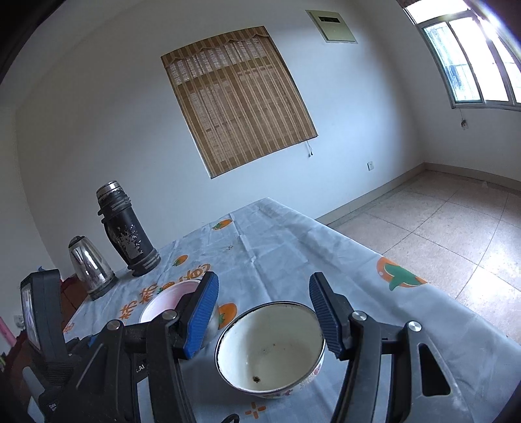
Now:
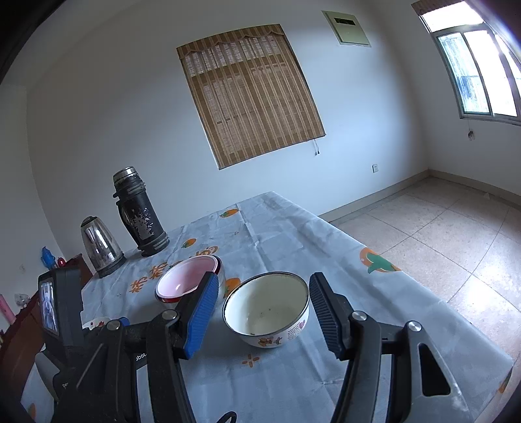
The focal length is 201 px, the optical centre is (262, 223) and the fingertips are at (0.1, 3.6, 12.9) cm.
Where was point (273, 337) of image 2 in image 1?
[281, 392]
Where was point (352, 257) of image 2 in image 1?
[367, 270]
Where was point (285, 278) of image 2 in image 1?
[291, 308]
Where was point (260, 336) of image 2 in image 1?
[266, 393]
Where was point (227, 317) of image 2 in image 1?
[221, 364]
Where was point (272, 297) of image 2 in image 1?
[276, 333]
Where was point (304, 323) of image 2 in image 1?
[320, 367]
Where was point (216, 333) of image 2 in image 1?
[210, 376]
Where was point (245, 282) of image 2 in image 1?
[242, 315]
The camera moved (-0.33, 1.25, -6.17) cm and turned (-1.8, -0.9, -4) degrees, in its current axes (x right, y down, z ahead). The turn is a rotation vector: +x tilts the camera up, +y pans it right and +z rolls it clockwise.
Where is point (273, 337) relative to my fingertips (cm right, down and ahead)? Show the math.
Same point in image 1: (281, 392)
Lens distortion: too large to triangulate
Depth by eye ~ 18.1 cm
Right of the camera ~ 1.1 cm
Down from the camera ~ 11.6 cm
From the fingertips = (right, down, depth) - fingertips = (1.1, 11.6, 18.1) - (0.1, 3.6, 12.9) = (1.0, 8.0, 5.2) cm
Between the fingers? no
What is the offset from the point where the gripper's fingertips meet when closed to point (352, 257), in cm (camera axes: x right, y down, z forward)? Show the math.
Same point in image 1: (367, 270)
Lens distortion: too large to triangulate
Depth by eye ~ 30.7 cm
Right of the camera ~ 14.9 cm
Down from the camera ~ 5.5 cm
From the fingertips = (right, down, depth) - fingertips = (14.9, 5.5, 30.7) - (0.1, 3.6, 12.9) = (14.8, 1.9, 17.8) cm
Between the fingers? no
